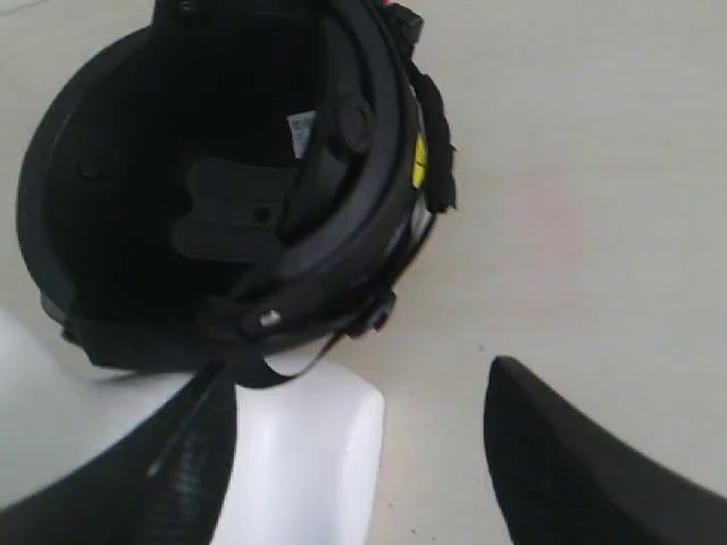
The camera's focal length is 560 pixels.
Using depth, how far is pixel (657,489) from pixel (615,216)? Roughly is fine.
About 296 millimetres.
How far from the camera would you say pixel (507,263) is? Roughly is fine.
360 millimetres or so.
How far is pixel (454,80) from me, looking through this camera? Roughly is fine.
Roughly 399 millimetres.
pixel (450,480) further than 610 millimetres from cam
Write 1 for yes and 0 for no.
0
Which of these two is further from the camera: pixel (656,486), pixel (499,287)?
Pixel (499,287) is farther.
